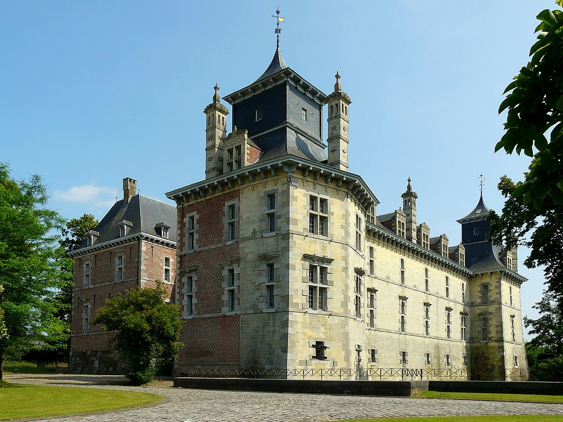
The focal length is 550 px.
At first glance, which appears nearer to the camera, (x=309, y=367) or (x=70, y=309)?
(x=309, y=367)

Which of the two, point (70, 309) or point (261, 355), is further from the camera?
point (70, 309)

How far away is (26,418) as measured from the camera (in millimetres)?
12655

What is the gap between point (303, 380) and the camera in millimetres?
22208

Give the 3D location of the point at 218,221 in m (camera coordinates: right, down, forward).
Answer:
(-3.46, 0.57, 30.31)

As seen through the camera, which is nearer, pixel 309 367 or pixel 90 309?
pixel 309 367

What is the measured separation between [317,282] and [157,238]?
20820 millimetres

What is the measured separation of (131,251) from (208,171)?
1547 centimetres

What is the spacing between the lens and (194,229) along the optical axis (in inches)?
1249

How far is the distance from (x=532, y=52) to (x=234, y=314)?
2495 cm

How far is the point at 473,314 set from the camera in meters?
53.1

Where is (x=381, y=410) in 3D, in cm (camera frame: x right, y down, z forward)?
(260, 515, 1424)

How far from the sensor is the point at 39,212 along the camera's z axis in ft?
83.4

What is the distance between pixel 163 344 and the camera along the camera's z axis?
86.6 ft

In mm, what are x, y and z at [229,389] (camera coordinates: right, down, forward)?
(-2269, 7807, 24085)

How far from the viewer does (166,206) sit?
49.6 m

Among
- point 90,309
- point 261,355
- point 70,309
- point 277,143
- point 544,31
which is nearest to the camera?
point 544,31

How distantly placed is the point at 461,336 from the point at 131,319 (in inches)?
1395

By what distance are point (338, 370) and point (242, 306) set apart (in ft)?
18.5

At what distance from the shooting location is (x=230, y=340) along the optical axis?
27.9 meters

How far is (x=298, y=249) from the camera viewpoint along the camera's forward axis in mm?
26816

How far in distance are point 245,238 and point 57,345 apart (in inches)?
405

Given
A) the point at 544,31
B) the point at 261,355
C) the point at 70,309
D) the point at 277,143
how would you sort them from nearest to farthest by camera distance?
the point at 544,31
the point at 261,355
the point at 277,143
the point at 70,309
